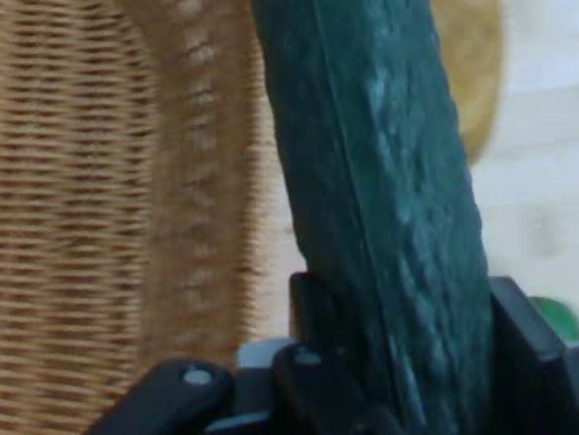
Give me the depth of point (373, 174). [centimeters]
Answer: 14.9 cm
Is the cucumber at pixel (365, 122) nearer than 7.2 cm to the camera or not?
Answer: No
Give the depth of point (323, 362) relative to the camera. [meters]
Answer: 0.136 m
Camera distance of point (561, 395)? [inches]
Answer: 5.3 in
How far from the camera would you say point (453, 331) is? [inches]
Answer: 5.9 in
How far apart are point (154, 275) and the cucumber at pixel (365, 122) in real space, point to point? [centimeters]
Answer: 25.0 cm
